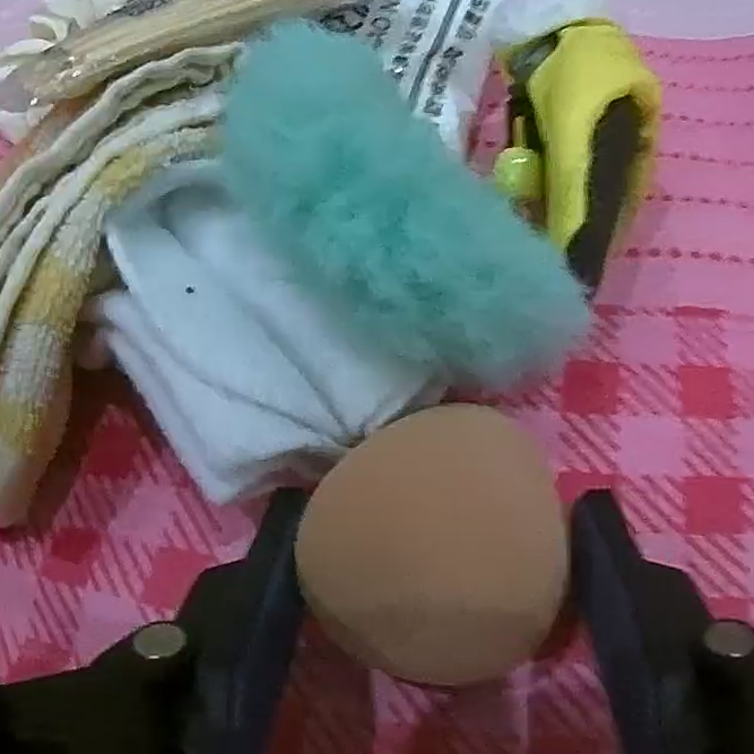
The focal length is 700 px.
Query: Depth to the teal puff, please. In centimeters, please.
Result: Approximately 10.1 centimeters.
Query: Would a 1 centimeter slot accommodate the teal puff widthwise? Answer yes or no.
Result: No.
